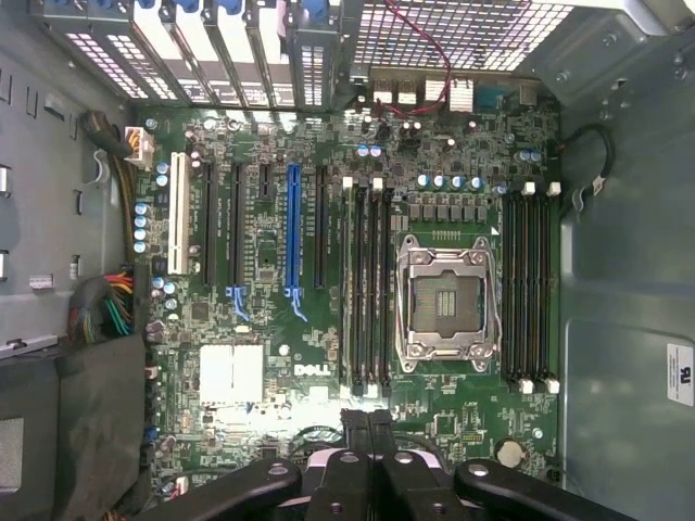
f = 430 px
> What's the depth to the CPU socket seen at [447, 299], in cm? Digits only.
32.6
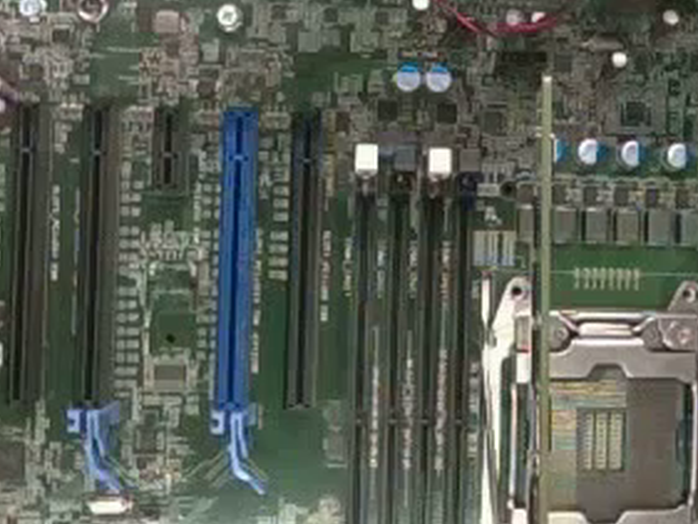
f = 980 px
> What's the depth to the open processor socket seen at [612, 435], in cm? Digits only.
30.5
